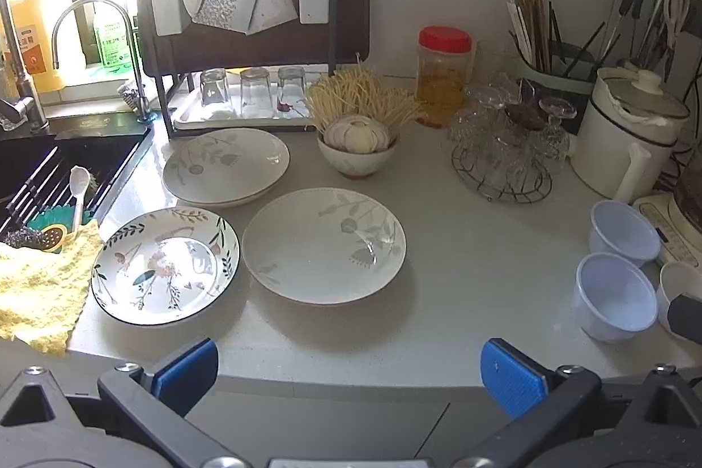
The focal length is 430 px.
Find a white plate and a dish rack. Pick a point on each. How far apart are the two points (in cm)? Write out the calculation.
White plate: at (318, 245), depth ≈ 52.1 cm
Dish rack: at (293, 43), depth ≈ 63.3 cm
Offset across the image ≈ 33.2 cm
Depth offset = 63.3 − 52.1 = 11.2 cm
Total distance = √(offset across the image² + depth offset²) = √(33.2² + 11.2²) = 35.0 cm
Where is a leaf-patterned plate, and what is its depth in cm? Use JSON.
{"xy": [167, 263], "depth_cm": 48.6}
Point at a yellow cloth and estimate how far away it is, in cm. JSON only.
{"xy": [25, 293], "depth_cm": 43.3}
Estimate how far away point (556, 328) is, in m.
0.451
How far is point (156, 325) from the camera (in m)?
0.398
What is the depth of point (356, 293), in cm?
45.9
